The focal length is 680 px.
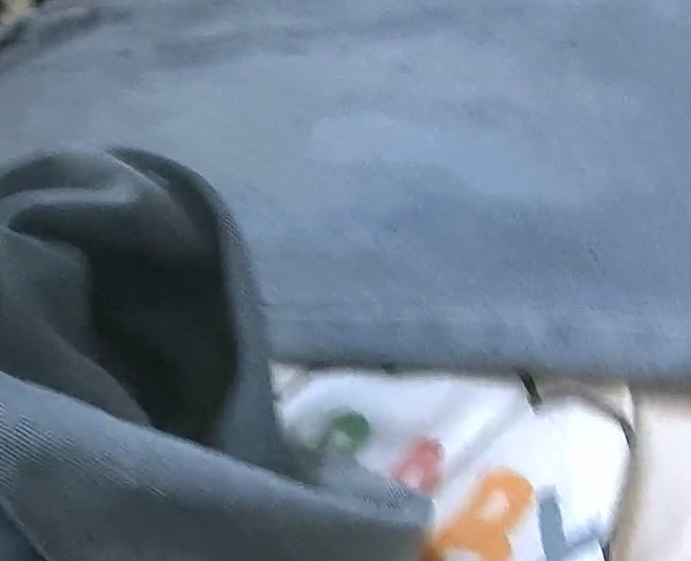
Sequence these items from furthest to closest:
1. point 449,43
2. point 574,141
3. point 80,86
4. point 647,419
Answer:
point 80,86 > point 449,43 > point 574,141 > point 647,419

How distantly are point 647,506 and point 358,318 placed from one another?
125 millimetres

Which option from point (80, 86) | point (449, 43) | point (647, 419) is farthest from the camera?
point (80, 86)

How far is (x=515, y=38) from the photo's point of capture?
29.5cm

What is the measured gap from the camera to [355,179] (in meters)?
0.296

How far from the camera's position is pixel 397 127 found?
302mm

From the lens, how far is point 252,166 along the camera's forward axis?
33.5 cm

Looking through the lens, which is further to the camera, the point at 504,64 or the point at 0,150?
the point at 0,150

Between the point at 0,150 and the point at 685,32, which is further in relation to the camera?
the point at 0,150

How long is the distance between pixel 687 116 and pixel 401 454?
171mm

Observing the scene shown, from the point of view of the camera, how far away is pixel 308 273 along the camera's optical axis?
11.23 inches

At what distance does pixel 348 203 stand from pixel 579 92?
10.7cm

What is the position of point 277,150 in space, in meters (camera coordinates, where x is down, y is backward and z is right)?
(-0.062, -0.332, -0.031)

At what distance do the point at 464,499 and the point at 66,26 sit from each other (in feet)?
1.559

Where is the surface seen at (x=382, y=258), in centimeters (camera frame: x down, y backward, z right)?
(-0.9, -27.2, 1.4)

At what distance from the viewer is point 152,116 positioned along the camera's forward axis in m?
0.409

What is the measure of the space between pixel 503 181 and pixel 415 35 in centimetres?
10.6

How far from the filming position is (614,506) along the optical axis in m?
0.196

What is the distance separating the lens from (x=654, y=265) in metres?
0.223

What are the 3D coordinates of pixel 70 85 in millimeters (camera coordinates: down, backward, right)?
(-152, -481, -194)

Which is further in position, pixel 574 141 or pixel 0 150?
pixel 0 150

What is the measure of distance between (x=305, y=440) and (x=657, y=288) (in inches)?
5.42

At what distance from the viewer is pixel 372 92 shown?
0.320 meters
